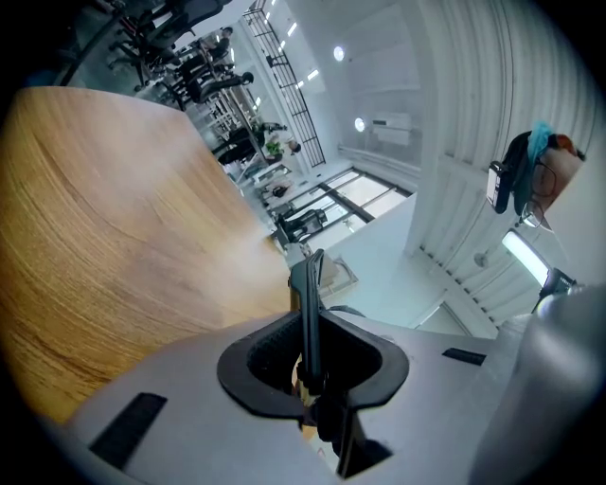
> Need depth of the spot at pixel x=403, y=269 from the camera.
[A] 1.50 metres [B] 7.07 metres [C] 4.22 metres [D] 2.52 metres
[D]
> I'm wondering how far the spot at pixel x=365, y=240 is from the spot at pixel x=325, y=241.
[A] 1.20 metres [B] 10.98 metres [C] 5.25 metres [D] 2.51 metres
[A]
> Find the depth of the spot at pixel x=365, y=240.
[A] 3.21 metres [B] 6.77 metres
[A]
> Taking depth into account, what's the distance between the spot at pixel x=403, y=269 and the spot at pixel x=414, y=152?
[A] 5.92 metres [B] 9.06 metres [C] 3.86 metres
[C]
